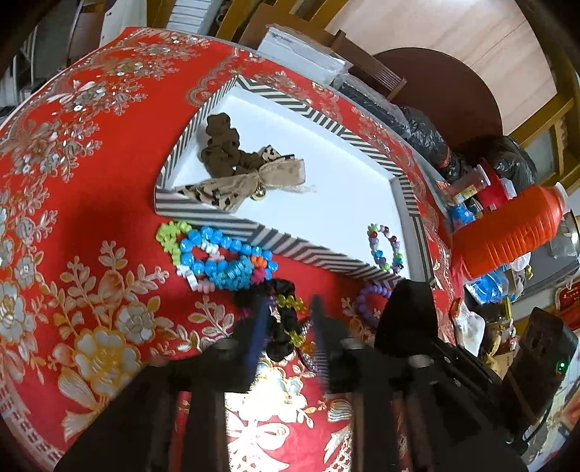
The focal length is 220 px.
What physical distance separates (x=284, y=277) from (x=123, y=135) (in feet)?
0.71

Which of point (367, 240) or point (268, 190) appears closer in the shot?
point (268, 190)

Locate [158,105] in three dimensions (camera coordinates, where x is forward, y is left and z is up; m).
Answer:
(0.197, 0.159, 0.168)

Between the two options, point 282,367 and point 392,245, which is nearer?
point 282,367

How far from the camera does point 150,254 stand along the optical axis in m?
0.14

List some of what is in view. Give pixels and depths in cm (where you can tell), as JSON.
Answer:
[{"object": "red tablecloth", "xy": [91, 255]}, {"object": "striped tray", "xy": [231, 226], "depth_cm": 15.5}, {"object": "black scrunchie", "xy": [280, 327], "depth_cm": 14.7}]

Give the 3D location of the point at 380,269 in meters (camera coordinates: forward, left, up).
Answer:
(0.198, -0.085, -0.024)

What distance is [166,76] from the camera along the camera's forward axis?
22.3 cm

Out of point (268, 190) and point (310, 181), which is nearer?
point (268, 190)

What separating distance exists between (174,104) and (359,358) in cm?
30.7

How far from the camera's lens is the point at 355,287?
0.742 feet

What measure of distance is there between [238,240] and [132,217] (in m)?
0.09

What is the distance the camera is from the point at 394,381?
0.06 m

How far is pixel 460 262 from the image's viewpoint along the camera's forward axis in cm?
37.2

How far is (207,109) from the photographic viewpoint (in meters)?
0.19

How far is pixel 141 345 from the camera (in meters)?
0.11

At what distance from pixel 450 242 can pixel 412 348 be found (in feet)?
1.23

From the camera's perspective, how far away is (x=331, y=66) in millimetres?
500
